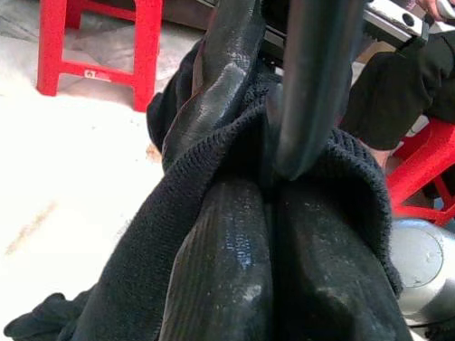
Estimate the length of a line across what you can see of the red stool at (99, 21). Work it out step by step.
Real span ≈ 29.8 cm
Opposite edges: (41, 16), (160, 27)
Span in pixels = √((160 − 41)² + (27 − 16)²) = 120 px
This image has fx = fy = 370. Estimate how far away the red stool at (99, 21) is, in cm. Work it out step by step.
Depth = focal length × real span / span in pixels = 370 × 29.8 / 120 = 91.9 cm
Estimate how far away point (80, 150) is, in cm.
99.4
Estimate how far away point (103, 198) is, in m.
0.939
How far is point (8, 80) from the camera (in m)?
1.043
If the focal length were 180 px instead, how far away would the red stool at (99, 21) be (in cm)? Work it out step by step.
Depth = focal length × real span / span in pixels = 180 × 29.8 / 120 = 44.7 cm
